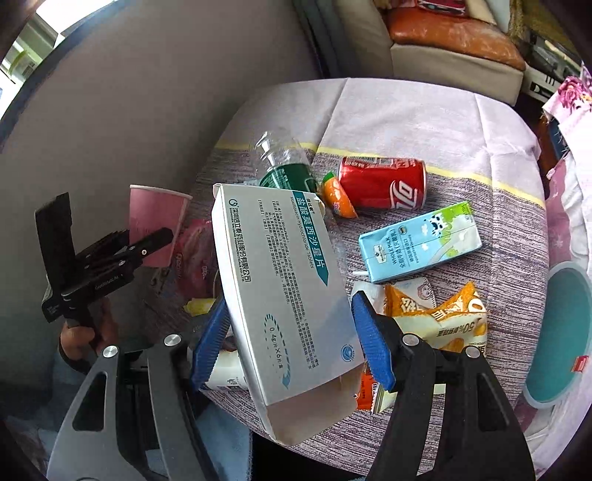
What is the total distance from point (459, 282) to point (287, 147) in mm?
241

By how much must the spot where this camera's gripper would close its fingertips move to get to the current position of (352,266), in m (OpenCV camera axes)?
(0.065, -0.006, 0.116)

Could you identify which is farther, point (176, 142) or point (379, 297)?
point (176, 142)

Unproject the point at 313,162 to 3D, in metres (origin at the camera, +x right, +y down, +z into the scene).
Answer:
(0.031, -0.110, 0.315)

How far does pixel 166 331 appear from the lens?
1.024 feet

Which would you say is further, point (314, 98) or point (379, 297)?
point (314, 98)

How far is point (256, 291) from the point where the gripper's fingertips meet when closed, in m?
0.04

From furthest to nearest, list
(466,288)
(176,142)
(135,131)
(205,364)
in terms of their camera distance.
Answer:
(176,142) > (135,131) > (466,288) > (205,364)

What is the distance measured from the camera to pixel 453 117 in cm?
25.2

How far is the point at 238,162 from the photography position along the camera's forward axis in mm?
381

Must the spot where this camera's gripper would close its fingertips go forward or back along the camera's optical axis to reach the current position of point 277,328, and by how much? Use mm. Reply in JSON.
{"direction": "back", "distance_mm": 39}

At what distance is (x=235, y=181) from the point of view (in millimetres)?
366

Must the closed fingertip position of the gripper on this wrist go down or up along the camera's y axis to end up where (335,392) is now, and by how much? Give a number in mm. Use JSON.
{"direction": "down", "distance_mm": 47}

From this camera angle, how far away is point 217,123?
0.53m

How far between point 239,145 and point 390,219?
0.30 m

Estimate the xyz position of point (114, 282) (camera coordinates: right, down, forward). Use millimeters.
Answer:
(-153, 37, 150)

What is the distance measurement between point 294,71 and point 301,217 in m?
0.93

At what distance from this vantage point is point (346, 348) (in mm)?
106

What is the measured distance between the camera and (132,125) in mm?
339

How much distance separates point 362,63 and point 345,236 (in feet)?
3.22

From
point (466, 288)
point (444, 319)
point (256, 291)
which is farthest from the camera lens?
point (466, 288)

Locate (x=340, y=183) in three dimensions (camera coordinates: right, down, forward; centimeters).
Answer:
(5.1, -5.8, 22.8)

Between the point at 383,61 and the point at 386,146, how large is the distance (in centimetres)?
83.3

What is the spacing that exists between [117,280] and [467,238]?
32.3 cm

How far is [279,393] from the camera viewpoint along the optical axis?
8.1cm

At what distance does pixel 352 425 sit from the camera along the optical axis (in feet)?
0.58
